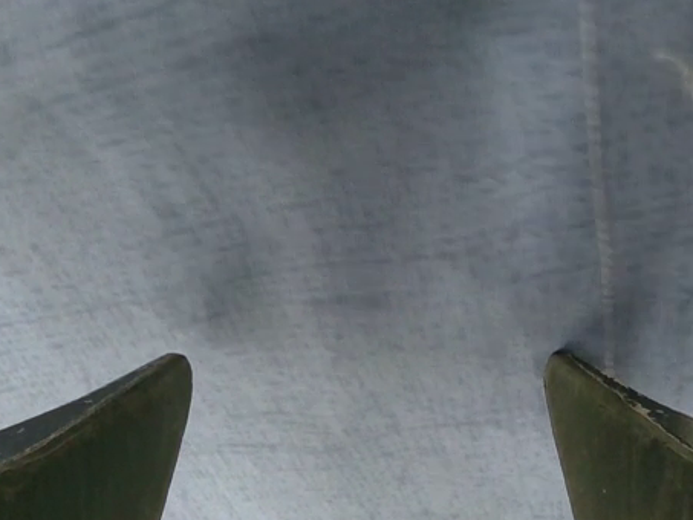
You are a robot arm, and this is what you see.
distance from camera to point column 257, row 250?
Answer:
5.4in
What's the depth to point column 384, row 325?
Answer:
5.7in
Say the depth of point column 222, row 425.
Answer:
7.1in
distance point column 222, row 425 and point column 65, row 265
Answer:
2.6in
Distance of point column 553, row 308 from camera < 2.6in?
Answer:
no
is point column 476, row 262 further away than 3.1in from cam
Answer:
yes
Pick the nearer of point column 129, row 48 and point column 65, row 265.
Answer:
point column 129, row 48
